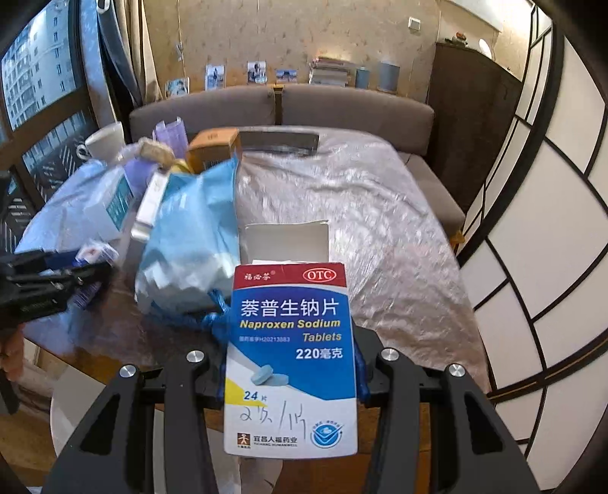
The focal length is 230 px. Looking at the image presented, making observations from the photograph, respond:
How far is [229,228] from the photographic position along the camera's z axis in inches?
5.96

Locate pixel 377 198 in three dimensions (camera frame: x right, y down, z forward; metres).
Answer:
(0.095, -0.067, 0.247)

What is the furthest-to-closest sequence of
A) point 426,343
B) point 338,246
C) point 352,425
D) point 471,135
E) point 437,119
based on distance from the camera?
1. point 437,119
2. point 471,135
3. point 338,246
4. point 426,343
5. point 352,425

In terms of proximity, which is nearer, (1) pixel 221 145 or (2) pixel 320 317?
(2) pixel 320 317

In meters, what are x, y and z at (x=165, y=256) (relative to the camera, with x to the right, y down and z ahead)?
(-0.075, -0.001, 0.123)

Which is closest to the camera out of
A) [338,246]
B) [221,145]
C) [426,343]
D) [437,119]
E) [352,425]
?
[352,425]

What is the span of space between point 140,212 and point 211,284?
10.8 centimetres

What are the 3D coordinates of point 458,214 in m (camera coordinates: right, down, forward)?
(0.816, -0.209, 0.933)

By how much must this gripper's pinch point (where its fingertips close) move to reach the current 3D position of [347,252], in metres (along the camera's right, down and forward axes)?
(0.045, -0.040, 0.067)

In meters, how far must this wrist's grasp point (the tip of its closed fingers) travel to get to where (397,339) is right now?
0.078

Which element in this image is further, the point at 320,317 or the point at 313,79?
the point at 313,79

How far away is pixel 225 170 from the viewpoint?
189 millimetres

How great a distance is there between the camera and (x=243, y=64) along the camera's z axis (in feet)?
3.534

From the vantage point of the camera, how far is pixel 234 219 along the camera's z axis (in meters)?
0.156

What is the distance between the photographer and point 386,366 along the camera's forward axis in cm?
7.1

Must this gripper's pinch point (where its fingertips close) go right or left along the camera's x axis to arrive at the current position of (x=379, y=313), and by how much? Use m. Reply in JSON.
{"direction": "right", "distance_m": 0.062}

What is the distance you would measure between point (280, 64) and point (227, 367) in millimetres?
1613

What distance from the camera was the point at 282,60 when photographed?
1081 millimetres

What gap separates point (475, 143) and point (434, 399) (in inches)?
64.02

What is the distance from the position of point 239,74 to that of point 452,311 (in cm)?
160.7

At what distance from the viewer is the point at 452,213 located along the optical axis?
0.931m

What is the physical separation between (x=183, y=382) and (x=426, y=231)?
24.3 centimetres

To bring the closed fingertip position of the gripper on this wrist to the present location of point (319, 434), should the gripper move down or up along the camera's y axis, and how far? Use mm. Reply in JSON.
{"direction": "down", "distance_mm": 21}

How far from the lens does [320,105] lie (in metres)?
1.087

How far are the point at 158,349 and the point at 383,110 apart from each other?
1.441m

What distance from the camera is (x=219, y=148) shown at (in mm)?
238

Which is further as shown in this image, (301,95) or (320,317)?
(301,95)
